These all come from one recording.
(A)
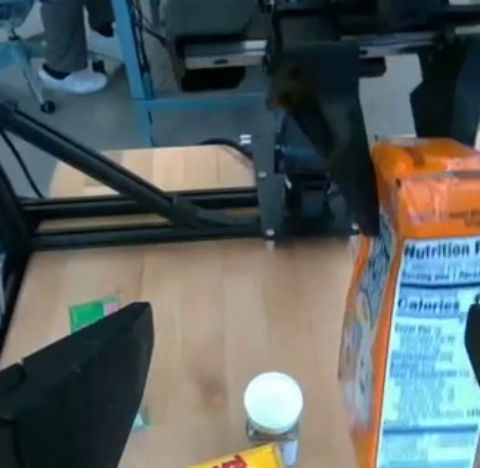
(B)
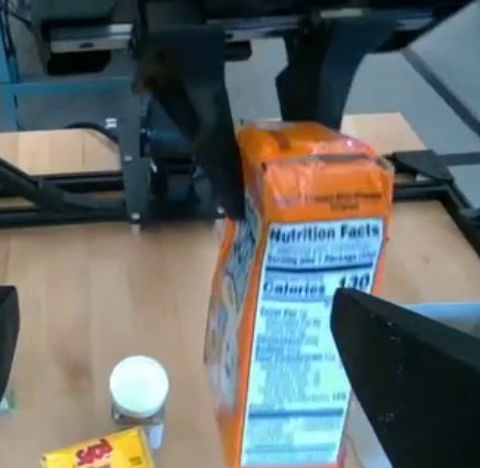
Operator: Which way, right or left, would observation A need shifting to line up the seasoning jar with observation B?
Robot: Left.
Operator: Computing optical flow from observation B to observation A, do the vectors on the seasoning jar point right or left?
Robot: Right.
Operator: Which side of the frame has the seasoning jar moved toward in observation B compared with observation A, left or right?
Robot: Left.
